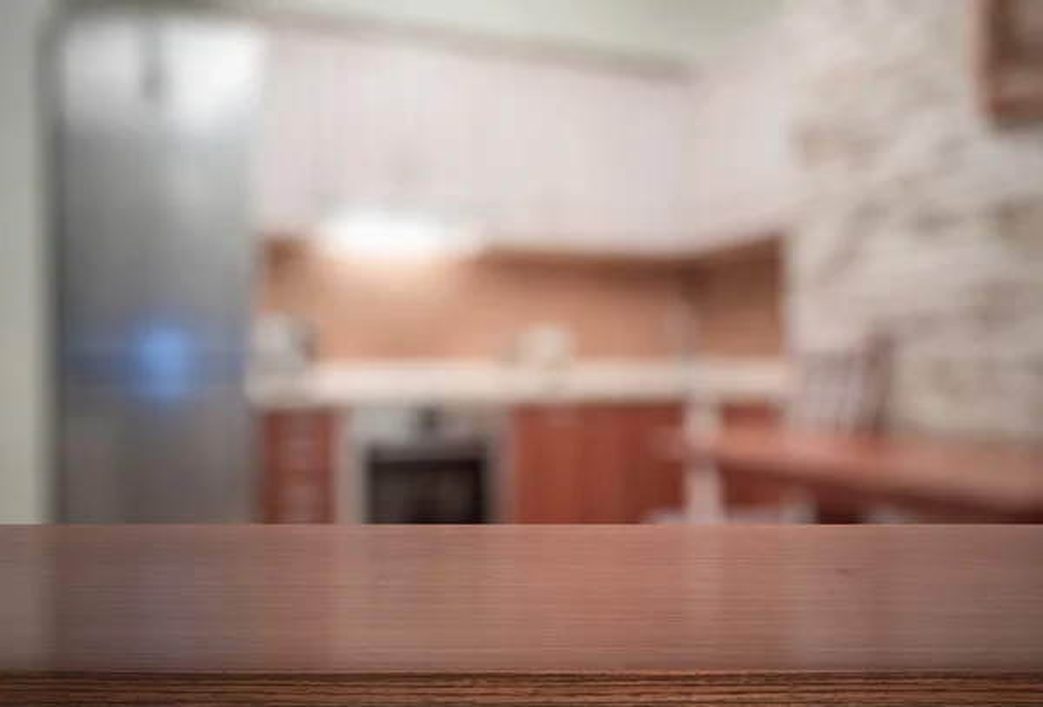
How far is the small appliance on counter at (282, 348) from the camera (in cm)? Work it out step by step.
Edges: (250, 344), (316, 344)
True size ≈ 28.6 cm
Size in pixels = 316 - 250 = 66 px
Focal length ≈ 930 px
Distance from the camera = focal length · true size / size in pixels = 930 · 28.6 / 66 = 403.0 cm
